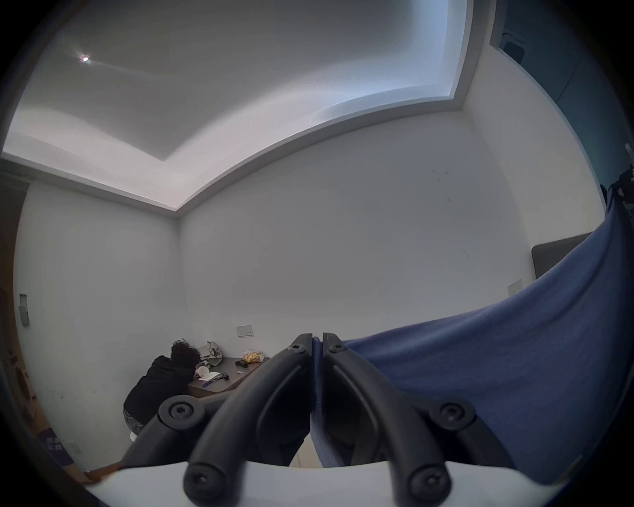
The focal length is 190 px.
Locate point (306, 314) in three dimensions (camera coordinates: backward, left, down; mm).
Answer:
(-1292, 74, 432)

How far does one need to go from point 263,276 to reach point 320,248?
50.8 centimetres

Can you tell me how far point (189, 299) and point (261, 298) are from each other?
0.95 metres

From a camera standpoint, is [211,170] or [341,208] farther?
[211,170]

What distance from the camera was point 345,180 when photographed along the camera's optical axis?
1.30m

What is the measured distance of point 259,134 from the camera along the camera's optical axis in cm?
145.3

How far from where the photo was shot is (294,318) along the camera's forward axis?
1318 millimetres

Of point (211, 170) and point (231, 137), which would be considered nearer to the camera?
point (231, 137)

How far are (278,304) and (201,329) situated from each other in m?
0.99

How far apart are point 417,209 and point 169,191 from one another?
2.47m

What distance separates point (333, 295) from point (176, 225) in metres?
1.96

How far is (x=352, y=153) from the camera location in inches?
51.61

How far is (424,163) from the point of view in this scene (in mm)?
1148

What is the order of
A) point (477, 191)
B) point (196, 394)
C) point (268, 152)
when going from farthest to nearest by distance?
point (268, 152) > point (477, 191) > point (196, 394)

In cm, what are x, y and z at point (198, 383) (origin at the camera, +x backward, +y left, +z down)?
(-90.7, 80.7, 88.0)

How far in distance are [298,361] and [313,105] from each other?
1814mm

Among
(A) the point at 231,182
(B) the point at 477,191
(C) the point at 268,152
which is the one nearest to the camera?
(B) the point at 477,191

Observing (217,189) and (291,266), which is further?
(217,189)

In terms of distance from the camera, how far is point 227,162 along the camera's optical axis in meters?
1.54

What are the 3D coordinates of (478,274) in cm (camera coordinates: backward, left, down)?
(-97.4, -110.5, 14.2)

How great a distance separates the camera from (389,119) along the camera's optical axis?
1.23 meters

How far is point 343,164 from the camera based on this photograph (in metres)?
1.32

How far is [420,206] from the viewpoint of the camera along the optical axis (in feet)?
3.74
